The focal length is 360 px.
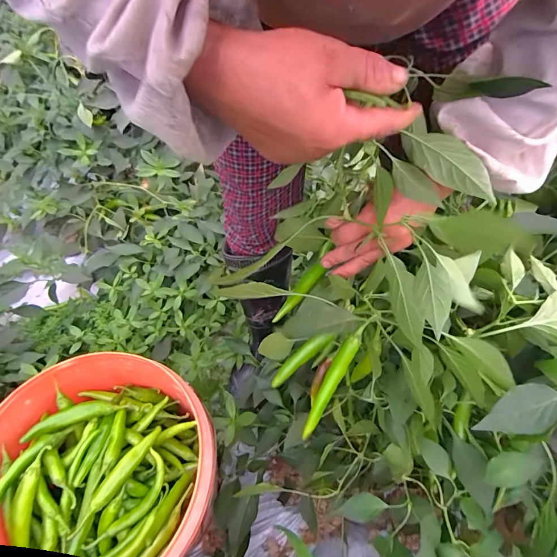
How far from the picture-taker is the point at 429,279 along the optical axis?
0.333 meters

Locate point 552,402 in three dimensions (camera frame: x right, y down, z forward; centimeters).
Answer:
(25.7, 11.6, 33.8)

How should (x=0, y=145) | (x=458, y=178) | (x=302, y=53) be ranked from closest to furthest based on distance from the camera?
(x=302, y=53), (x=458, y=178), (x=0, y=145)

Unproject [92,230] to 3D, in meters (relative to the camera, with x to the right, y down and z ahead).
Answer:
(-0.542, -0.141, 1.067)

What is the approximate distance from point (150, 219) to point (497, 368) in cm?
93.5

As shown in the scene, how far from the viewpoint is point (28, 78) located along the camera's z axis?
4.833ft

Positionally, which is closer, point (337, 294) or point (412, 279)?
point (412, 279)

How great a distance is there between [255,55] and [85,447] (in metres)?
0.553

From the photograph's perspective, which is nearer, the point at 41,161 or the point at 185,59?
the point at 185,59

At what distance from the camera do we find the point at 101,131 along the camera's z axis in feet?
4.117

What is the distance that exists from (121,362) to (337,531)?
52.8 cm

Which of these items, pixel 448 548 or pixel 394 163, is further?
pixel 448 548

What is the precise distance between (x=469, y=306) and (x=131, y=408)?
50.0cm

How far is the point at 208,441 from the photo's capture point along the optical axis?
49.3cm

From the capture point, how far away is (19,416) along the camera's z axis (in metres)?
0.531

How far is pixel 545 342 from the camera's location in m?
0.395

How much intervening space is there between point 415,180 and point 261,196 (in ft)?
0.841

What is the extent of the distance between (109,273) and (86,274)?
0.102 meters

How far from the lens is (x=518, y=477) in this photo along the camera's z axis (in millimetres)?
378

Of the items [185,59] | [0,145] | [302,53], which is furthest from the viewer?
[0,145]

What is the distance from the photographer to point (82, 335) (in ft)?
2.987

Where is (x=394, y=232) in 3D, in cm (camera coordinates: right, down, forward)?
(12.9, -5.1, 40.3)

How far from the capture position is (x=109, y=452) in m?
0.518
